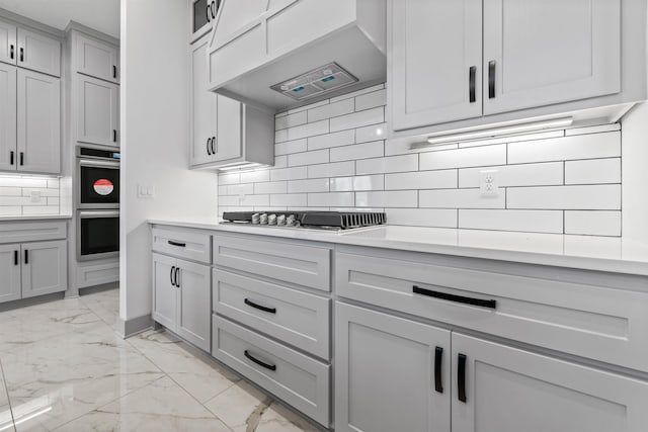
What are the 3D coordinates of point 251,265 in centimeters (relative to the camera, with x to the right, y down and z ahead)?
(-37, 26, 154)

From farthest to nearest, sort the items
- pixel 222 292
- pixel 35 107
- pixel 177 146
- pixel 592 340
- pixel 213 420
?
pixel 35 107, pixel 177 146, pixel 222 292, pixel 213 420, pixel 592 340

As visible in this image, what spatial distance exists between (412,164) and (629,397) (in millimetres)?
1211

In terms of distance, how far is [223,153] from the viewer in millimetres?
2303

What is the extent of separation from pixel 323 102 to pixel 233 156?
30.4 inches

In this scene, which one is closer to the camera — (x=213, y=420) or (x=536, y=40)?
(x=536, y=40)

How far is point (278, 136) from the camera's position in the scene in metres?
2.31

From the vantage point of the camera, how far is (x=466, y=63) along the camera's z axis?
1.17 metres

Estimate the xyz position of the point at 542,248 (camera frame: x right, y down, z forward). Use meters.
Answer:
(0.62, 0.09, 0.84)

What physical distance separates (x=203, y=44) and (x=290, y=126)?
1.09 m

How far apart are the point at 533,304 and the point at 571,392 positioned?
0.77 feet

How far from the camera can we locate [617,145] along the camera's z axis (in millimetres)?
1142

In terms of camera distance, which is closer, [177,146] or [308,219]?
[308,219]

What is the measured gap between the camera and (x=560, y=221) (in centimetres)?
125

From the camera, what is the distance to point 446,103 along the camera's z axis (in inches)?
47.9

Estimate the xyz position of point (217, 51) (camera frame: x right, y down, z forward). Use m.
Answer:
(-0.67, -1.04, 1.87)

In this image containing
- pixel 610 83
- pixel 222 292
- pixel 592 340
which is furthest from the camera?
pixel 222 292

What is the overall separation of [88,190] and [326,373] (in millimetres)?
3532

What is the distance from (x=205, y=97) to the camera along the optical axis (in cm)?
246

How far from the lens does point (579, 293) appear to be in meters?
0.75

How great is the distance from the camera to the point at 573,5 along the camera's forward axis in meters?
0.97

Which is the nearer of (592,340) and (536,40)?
(592,340)

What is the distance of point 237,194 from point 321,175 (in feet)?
3.20
